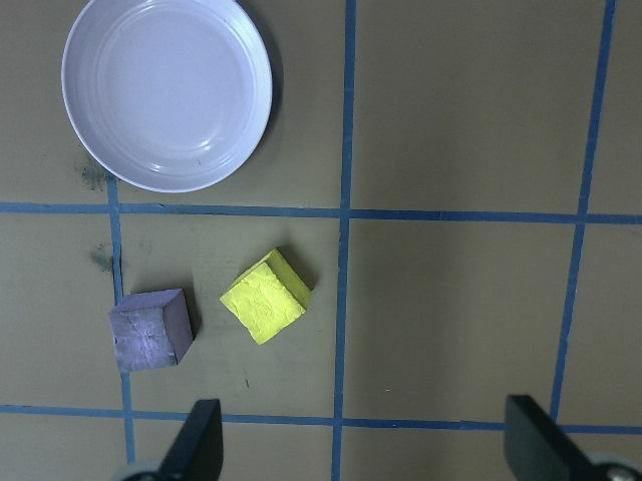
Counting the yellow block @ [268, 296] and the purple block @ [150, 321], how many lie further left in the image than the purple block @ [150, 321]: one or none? None.
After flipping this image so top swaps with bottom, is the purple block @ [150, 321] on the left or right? Left.
